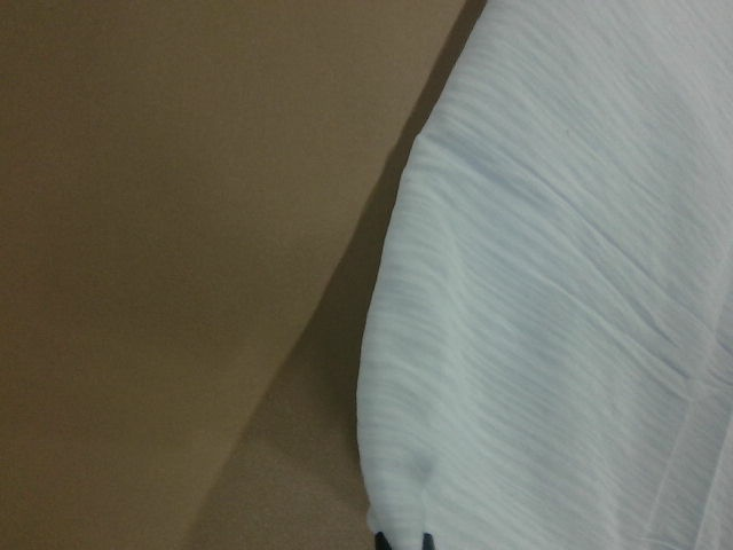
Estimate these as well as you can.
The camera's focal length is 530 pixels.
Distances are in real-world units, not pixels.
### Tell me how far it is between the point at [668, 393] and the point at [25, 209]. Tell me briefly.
I get 25.4 centimetres.

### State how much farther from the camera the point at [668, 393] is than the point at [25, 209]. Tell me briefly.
I'd say 7.5 centimetres.

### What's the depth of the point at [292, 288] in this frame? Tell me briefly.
18.1 centimetres.

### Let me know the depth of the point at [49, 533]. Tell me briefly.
Approximately 15.8 centimetres.

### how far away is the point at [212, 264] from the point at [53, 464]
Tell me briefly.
roughly 7.6 centimetres

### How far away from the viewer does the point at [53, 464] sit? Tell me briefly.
About 15.9 centimetres.

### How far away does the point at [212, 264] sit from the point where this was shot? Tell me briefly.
Close to 17.3 centimetres.

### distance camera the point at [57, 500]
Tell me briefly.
It's about 15.9 centimetres away.

